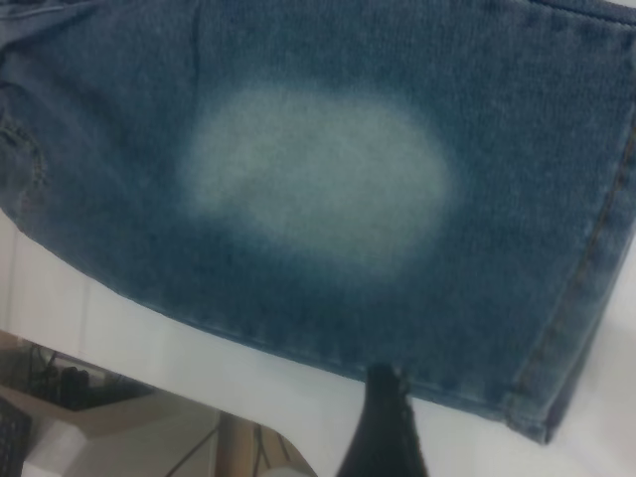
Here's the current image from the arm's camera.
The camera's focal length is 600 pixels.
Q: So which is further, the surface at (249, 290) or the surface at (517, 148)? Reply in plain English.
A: The surface at (249, 290) is more distant.
